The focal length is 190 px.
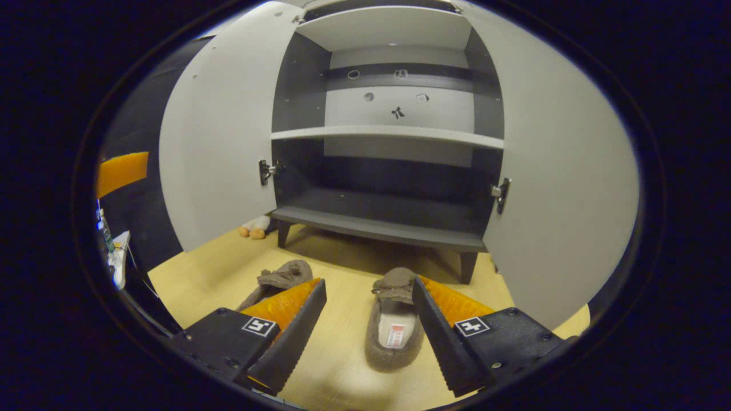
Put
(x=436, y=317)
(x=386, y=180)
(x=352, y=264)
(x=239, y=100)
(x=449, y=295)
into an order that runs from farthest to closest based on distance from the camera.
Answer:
(x=386, y=180) → (x=352, y=264) → (x=239, y=100) → (x=449, y=295) → (x=436, y=317)

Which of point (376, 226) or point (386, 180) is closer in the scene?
point (376, 226)

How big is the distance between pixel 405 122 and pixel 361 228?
40.2cm

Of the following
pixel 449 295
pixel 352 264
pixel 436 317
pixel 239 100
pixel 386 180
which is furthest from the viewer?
pixel 386 180

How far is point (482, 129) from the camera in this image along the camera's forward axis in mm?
356

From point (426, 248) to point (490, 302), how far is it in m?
0.24

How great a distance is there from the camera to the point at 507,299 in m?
0.25

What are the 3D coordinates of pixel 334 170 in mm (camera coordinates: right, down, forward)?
(-111, -151, 602)

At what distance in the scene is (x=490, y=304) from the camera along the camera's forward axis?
0.25 meters

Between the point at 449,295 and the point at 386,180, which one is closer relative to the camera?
the point at 449,295

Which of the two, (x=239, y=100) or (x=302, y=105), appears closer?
(x=239, y=100)

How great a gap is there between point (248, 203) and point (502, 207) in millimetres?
459

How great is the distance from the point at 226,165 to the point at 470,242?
47.0 cm

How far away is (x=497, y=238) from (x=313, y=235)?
461 millimetres

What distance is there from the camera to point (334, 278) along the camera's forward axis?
0.35 metres

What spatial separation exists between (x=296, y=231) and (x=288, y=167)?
8.81 inches

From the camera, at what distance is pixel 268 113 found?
1.034ft

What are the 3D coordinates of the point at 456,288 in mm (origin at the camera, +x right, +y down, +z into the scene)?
(183, 182, 310)

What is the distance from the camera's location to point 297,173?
18.45 inches

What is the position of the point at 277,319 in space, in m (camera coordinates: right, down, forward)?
(-0.053, 0.073, 0.079)

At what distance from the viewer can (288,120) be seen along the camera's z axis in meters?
0.40

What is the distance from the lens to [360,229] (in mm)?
329

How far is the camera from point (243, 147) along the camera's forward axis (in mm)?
280
